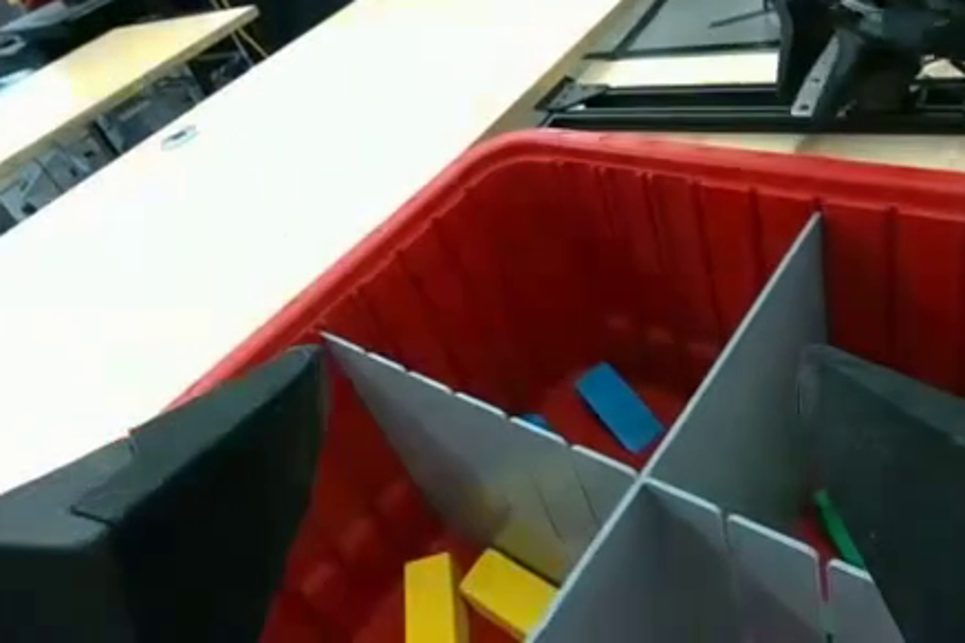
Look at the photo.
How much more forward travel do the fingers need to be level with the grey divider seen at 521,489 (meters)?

0.172

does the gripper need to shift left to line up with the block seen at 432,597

Yes.

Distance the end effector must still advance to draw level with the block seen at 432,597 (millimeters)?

212

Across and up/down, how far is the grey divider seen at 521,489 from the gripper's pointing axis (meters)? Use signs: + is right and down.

[-0.001, 0.157]

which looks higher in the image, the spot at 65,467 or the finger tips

The finger tips.

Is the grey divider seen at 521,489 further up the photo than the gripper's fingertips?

No.

